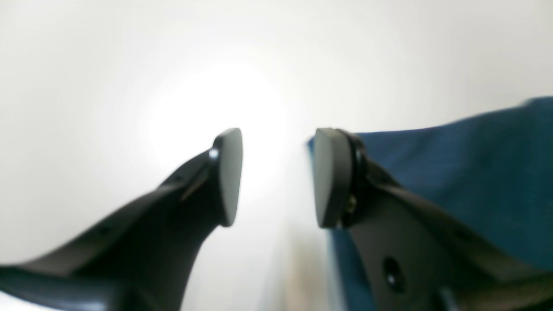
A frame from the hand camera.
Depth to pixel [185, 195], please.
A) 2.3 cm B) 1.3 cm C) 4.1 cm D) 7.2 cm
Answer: D
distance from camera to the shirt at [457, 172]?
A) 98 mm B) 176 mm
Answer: B
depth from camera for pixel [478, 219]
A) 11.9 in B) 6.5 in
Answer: B
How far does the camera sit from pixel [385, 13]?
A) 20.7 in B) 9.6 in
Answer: B
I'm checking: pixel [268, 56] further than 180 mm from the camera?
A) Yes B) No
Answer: A
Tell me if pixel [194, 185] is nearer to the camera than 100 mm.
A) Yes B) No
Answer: A
